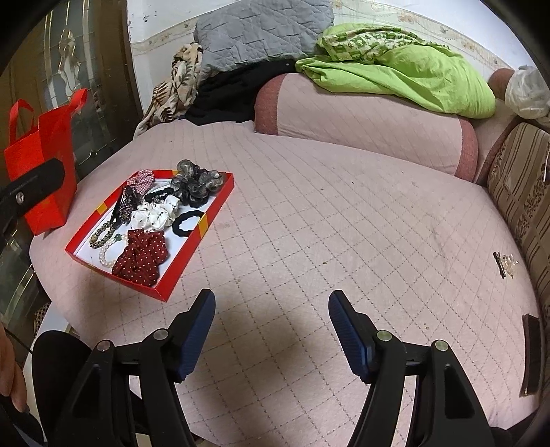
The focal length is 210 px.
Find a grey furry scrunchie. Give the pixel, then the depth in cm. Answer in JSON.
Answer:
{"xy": [196, 182], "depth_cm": 33.7}

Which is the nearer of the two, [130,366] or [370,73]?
[130,366]

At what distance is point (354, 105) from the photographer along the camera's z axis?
19.83 inches

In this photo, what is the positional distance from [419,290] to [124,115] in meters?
1.49

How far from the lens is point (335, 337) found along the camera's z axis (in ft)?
0.66

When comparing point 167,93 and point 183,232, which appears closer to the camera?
point 183,232

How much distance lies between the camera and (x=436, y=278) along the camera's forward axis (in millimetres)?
239

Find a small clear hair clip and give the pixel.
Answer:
(505,263)

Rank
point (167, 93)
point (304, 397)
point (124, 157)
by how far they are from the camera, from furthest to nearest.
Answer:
point (167, 93) → point (124, 157) → point (304, 397)

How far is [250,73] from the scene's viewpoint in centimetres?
59.6

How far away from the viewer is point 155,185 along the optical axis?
411 mm

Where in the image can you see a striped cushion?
(525, 206)

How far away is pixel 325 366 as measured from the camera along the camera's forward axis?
179 mm

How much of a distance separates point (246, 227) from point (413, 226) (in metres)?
0.29

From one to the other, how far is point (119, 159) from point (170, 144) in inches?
8.62

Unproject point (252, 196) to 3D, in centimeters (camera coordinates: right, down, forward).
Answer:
(-3.5, -7.5, 37.8)

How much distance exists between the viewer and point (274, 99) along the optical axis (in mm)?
578

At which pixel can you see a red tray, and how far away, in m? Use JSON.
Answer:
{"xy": [197, 240], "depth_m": 0.291}

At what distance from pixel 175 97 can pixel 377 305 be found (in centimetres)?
98.8

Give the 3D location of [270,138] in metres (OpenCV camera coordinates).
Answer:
(-0.003, -0.299, 0.589)

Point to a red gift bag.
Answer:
[57,137]

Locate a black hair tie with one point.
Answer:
[186, 224]

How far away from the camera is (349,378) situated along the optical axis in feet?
0.55
